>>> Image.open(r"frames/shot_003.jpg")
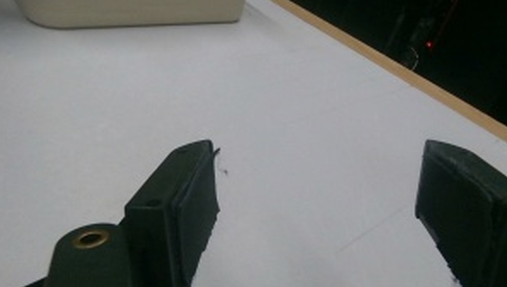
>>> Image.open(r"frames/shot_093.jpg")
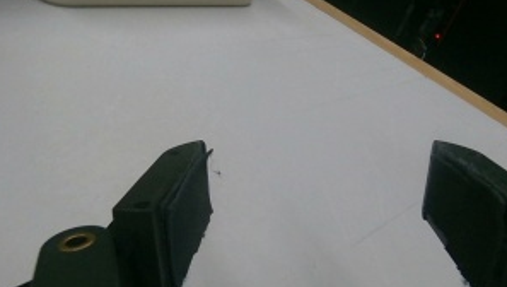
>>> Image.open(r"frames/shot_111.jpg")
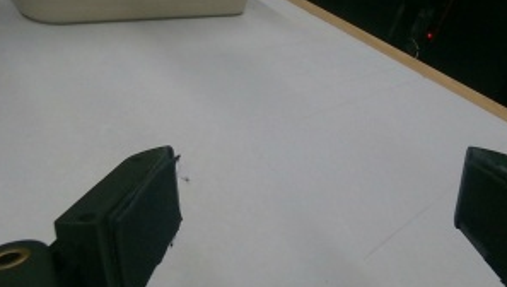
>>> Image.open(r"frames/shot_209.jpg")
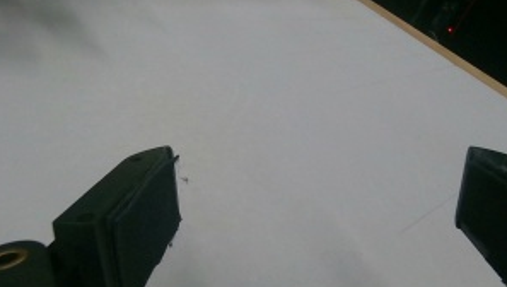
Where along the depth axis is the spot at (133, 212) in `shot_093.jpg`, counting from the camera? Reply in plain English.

The spot at (133, 212) in `shot_093.jpg` is at a depth of 7.0 centimetres.

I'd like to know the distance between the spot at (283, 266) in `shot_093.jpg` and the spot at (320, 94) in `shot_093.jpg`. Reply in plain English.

The real-world distance between the spot at (283, 266) in `shot_093.jpg` and the spot at (320, 94) in `shot_093.jpg` is approximately 19.4 centimetres.

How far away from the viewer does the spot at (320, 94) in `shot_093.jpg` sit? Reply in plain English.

Along the camera's viewing axis, the spot at (320, 94) in `shot_093.jpg` is 34.5 centimetres out.

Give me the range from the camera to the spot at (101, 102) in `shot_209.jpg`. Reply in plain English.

The distance from the camera to the spot at (101, 102) in `shot_209.jpg` is 22.4 centimetres.

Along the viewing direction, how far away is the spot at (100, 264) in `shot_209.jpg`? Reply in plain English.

In camera coordinates, the spot at (100, 264) in `shot_209.jpg` has a depth of 6.6 centimetres.

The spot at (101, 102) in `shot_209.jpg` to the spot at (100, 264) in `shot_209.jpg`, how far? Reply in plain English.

The direct distance between the spot at (101, 102) in `shot_209.jpg` and the spot at (100, 264) in `shot_209.jpg` works out to 17.6 centimetres.

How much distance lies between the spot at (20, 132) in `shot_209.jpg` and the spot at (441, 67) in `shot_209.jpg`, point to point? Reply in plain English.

The Euclidean distance from the spot at (20, 132) in `shot_209.jpg` to the spot at (441, 67) in `shot_209.jpg` measures 39.5 centimetres.

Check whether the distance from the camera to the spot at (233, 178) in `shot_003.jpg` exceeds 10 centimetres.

yes

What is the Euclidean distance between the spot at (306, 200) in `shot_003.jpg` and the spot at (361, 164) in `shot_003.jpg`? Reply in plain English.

The vector from the spot at (306, 200) in `shot_003.jpg` to the spot at (361, 164) in `shot_003.jpg` has a length of 7.2 centimetres.

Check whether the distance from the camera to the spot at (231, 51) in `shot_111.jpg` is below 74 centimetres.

yes

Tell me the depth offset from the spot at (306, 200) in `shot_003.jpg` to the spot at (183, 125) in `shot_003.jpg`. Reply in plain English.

How much farther the spot at (183, 125) in `shot_003.jpg` is than the spot at (306, 200) in `shot_003.jpg` from the camera: 4.2 centimetres.

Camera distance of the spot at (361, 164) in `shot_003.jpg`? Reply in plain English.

The spot at (361, 164) in `shot_003.jpg` appears at a camera distance of 29.6 centimetres.

